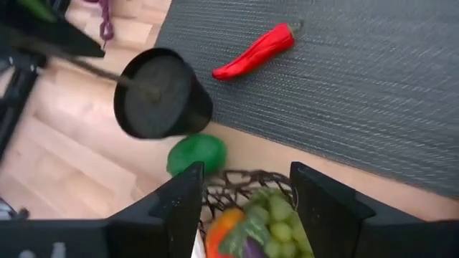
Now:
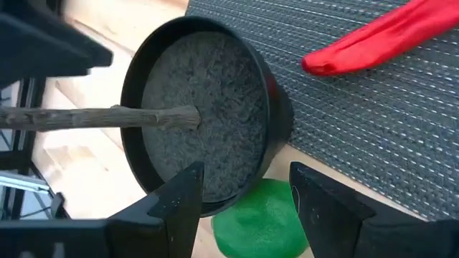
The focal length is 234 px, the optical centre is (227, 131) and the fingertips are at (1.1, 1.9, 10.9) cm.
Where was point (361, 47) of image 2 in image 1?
[237, 65]
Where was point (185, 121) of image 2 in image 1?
[150, 95]
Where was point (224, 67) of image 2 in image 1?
[173, 72]
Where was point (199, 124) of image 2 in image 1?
[159, 98]
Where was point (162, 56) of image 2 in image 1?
[142, 67]
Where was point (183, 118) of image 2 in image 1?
[149, 94]
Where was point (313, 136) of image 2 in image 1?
[224, 114]
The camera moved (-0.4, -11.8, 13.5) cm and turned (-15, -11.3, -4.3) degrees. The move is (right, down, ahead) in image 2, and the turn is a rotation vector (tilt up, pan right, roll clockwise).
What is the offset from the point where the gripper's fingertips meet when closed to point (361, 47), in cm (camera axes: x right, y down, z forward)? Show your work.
Match in image 1: (237, 65)
Lens distortion: small
Without the rotation = (237, 65) rotated by (15, 11.3, 4.3) degrees = (297, -9)
Disparity in x = 297 - 361 = -64 px
Pixels from centre = 297 - 227 = 70 px
Depth = (focal length · move right - pixels from centre · move ahead) / disparity = (234 · (-0.4) - 70 · 13.5) / (-64) = (-93.6 - 945) / (-64) = -1038.6 / (-64) = 16.2 cm
Right of the camera = (x - centre x) · depth / focal length = (361 - 227) · 16.2 / 234 = 9.3 cm
Down from the camera = (y - centre y) · depth / focal length = (47 - 131) · 16.2 / 234 = -5.8 cm
From the fingertips = (right, down, depth) - fingertips = (9.3, -5.8, 16.2) - (1.1, 1.9, 10.9) = (8.2, -7.7, 5.3) cm
Would closing now pinch that exact spot? no
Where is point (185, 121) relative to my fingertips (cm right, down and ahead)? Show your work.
Match in image 1: (150, 95)
Lens distortion: small
Without the rotation = (150, 95) rotated by (15, 11.3, 4.3) degrees = (200, 27)
Disparity in y = 27 - 121 = -94 px
Pixels from centre = 27 - 131 = -104 px
Depth = (focal length · move down - pixels from centre · move ahead) / disparity = (234 · (-11.8) - (-104) · 13.5) / (-94) = (-2761.2 - (-1404)) / (-94) = -1357.2 / (-94) = 14.4 cm
Right of the camera = (x - centre x) · depth / focal length = (185 - 227) · 14.4 / 234 = -2.6 cm
Down from the camera = (y - centre y) · depth / focal length = (121 - 131) · 14.4 / 234 = -0.6 cm
From the fingertips = (right, down, depth) - fingertips = (-2.6, -0.6, 14.4) - (1.1, 1.9, 10.9) = (-3.7, -2.5, 3.5) cm
Would closing now pinch that exact spot? no
